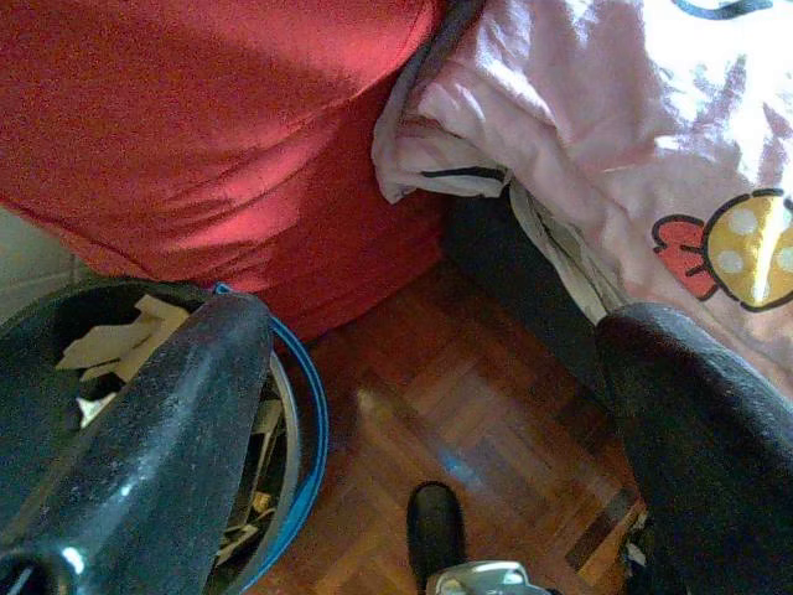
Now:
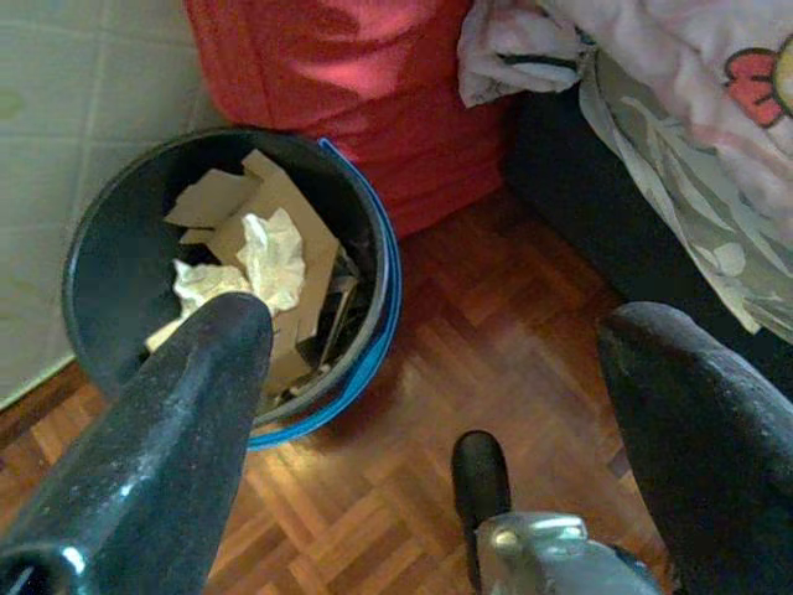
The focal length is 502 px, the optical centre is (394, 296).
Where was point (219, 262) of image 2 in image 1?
hidden
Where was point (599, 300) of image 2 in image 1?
[551, 377]
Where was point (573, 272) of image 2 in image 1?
[523, 346]
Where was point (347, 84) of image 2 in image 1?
[235, 237]
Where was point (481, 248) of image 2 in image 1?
[426, 326]
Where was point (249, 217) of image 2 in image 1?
hidden
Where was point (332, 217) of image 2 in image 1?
hidden
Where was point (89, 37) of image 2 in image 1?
out of view
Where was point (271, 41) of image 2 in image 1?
[125, 230]
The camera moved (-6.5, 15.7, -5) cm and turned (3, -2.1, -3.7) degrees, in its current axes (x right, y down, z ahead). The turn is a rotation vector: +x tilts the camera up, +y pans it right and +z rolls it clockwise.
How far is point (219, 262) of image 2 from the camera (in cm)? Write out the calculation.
Match in image 1: hidden, so can't triangulate
Depth by eye ≈ 59.1 cm
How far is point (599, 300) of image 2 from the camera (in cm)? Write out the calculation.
Match in image 1: (551, 377)
Lens distortion: small
With the camera's turn undone = (551, 377) rotated by (-3, 2.1, 3.7) degrees = (567, 416)
Shift in y = 416 − 300 = 116 px
Pixels from centre = 416 − 296 = 120 px
Depth = (focal length × move down − pixels from centre × move ahead) ÷ shift = (502 × 15.7 − 120 × (-5)) ÷ 116 = (7881.4 − (-600)) ÷ 116 = 8481.4 ÷ 116 = 73.1 cm
